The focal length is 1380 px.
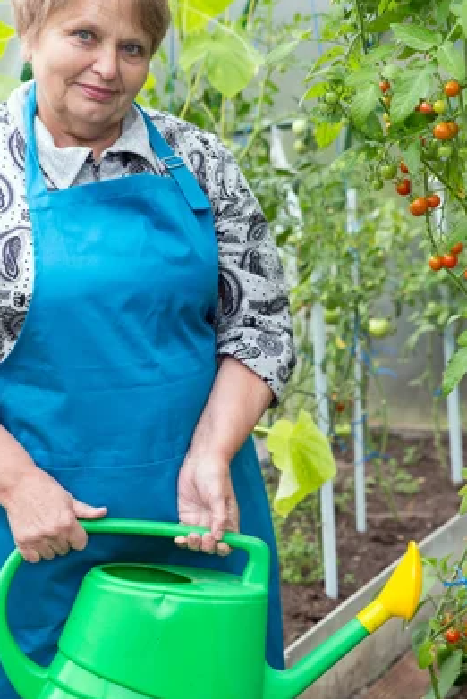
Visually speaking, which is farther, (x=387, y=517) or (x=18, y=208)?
(x=387, y=517)

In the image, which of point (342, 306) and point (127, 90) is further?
point (342, 306)

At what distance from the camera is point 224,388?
1.65m

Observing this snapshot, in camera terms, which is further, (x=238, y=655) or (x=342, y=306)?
(x=342, y=306)

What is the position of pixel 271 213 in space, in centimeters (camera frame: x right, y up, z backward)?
(9, 33, -331)

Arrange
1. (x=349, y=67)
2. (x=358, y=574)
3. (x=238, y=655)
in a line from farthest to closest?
(x=358, y=574) > (x=349, y=67) > (x=238, y=655)

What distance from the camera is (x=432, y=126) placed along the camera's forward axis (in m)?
1.60

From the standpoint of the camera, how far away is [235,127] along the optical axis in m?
3.36

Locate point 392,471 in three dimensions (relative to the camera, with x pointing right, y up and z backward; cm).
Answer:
(52, -40, -447)

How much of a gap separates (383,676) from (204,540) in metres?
1.76

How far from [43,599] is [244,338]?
0.39 metres

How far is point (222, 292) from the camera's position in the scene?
67.4 inches

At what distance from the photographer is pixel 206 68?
8.91 ft

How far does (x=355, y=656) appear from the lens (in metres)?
3.00

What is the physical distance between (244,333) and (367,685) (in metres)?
1.63

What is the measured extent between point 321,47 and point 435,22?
2464 millimetres

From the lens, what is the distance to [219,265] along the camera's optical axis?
1.69 meters

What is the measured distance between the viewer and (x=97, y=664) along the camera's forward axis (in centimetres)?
144

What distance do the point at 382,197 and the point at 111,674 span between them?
341cm

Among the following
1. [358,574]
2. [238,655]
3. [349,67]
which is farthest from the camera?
[358,574]

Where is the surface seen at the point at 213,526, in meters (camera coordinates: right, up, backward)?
(-0.02, -0.20, -1.54)

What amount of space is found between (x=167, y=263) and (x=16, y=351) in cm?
20

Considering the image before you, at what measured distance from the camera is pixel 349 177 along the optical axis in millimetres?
3677
